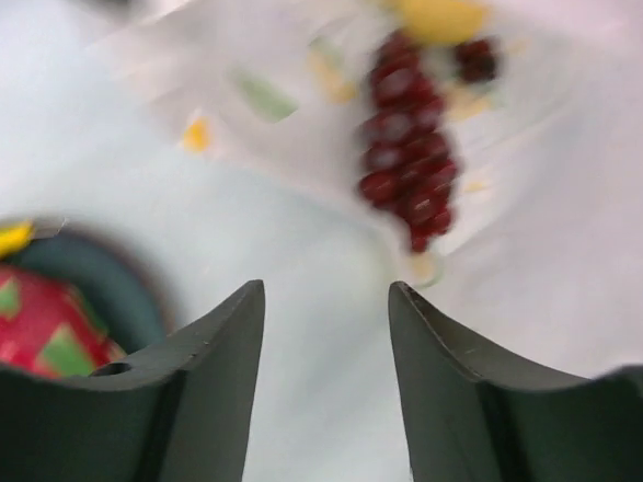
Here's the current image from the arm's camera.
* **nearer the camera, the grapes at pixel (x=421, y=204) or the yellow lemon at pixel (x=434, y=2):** grapes
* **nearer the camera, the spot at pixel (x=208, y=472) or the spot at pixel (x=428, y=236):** spot at pixel (x=208, y=472)
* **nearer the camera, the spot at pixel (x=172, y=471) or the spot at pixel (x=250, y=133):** spot at pixel (x=172, y=471)
